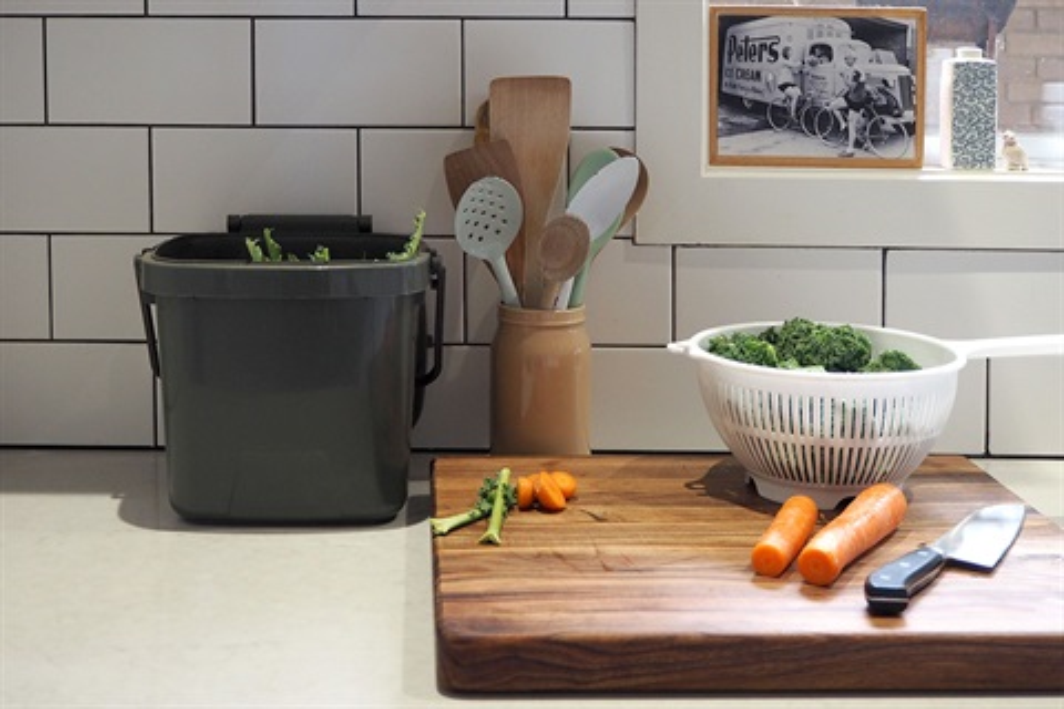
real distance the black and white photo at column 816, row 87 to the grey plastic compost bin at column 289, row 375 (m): 0.60
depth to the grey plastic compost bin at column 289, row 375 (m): 2.03
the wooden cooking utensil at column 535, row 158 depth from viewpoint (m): 2.20
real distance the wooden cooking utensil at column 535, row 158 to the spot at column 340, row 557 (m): 0.41
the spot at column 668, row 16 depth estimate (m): 2.28
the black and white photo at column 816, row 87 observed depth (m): 2.31
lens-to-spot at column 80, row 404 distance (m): 2.35
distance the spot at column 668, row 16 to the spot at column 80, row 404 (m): 0.65
